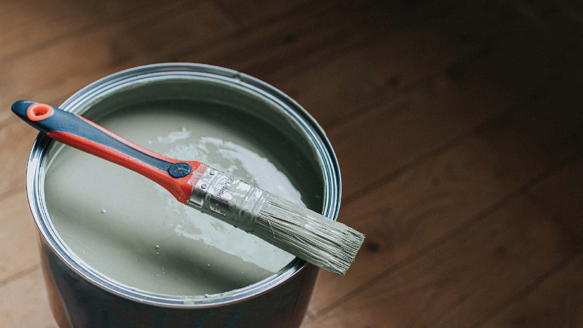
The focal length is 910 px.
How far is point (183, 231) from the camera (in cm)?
52.0
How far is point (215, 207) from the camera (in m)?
0.49
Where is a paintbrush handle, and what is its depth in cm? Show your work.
Location: (112, 147)
Edge pixels: (14, 103), (194, 184)
Apparent size = √((194 − 14)² + (184 − 103)²) = 197 px
Actual size ≈ 10.9 cm
Depth = focal length × actual size ÷ apparent size = 910 × 10.9 ÷ 197 = 50.4 cm
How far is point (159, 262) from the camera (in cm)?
50.8
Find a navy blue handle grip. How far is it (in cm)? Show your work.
Location: (90, 133)
Edge pixels: (13, 103), (190, 171)
Apparent size = √((190 − 13)² + (171 − 103)²) = 190 px
Actual size ≈ 10.4 cm
Depth = focal length × actual size ÷ apparent size = 910 × 10.4 ÷ 190 = 49.8 cm
